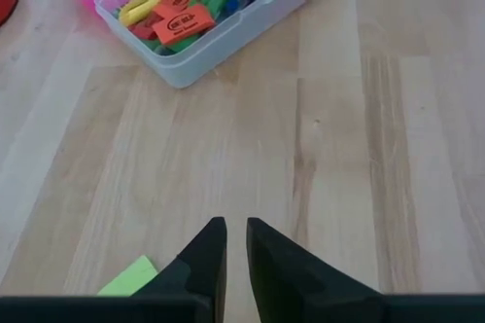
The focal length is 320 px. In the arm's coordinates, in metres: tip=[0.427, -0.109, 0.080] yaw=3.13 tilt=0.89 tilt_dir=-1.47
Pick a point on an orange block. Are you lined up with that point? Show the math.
Orange block: pixel (191, 20)
Spot straight below the gripper: (246, 284)
Offset right in the image ≈ -0.030 m
Offset up in the image ≈ 0.208 m
Image right, in the arm's axes = (cos(yaw), sin(yaw)) = (cos(3.13), sin(3.13)) = (-1.000, 0.012)
Image up, in the arm's axes = (-sin(yaw), cos(yaw)) = (-0.012, -1.000)
Move = offset right * image right + offset up * image up = -0.030 * (-1.000, 0.012) + 0.208 * (-0.012, -1.000) = (0.028, -0.208) m
New position = tip + move = (0.427, -0.109) + (0.028, -0.208) = (0.455, -0.317) m
Length of the move = sqrt(0.028^2 + (-0.208)^2) = 0.210 m
Lined up (within 0.02 m)? 0.210 >= 0.02, so no
